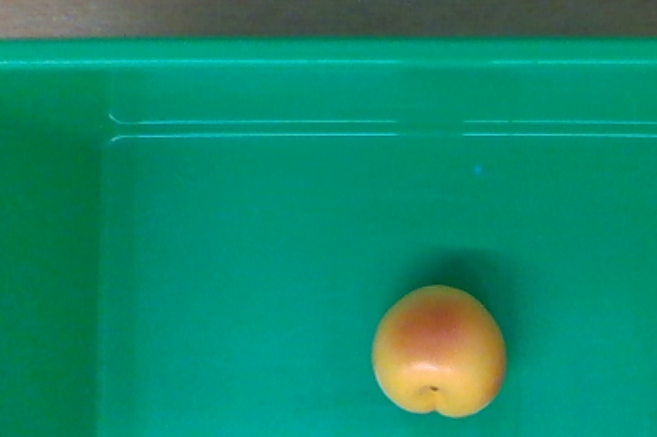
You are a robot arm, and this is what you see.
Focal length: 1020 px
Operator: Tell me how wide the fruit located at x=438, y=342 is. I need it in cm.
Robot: About 6.0cm.
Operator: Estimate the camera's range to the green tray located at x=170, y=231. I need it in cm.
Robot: About 51.2cm.
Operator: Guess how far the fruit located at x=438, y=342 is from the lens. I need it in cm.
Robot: About 45.3cm.
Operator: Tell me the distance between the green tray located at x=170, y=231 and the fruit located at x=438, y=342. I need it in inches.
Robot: About 5.9in.
